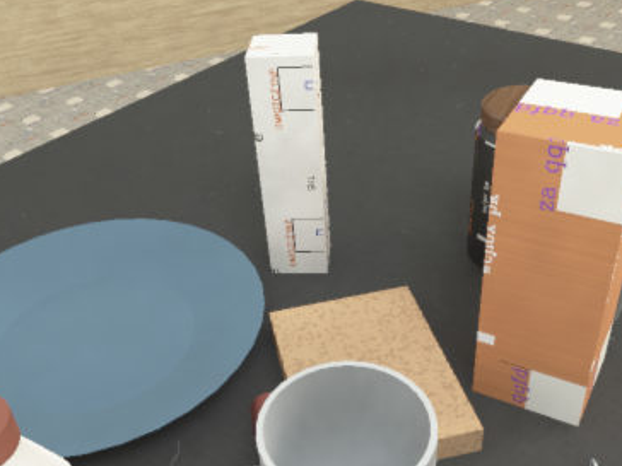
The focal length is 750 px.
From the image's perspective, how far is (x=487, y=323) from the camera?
1.441 feet

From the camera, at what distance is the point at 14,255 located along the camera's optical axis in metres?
0.599

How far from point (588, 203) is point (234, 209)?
36.9cm

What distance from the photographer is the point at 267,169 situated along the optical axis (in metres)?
0.538

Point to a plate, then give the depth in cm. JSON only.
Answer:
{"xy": [89, 332], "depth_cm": 54.2}

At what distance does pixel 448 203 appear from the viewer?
65.8 centimetres

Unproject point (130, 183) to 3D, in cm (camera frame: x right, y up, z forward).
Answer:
(-17.4, 4.7, 72.5)

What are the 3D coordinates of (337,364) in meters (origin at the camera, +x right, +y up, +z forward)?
(0.013, -0.064, 0.362)

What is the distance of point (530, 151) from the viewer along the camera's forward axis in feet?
1.207

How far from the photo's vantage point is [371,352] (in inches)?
19.00

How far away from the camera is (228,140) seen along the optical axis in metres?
0.785

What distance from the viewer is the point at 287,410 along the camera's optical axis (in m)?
0.361

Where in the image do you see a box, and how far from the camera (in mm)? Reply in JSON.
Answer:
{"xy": [291, 149], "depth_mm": 527}
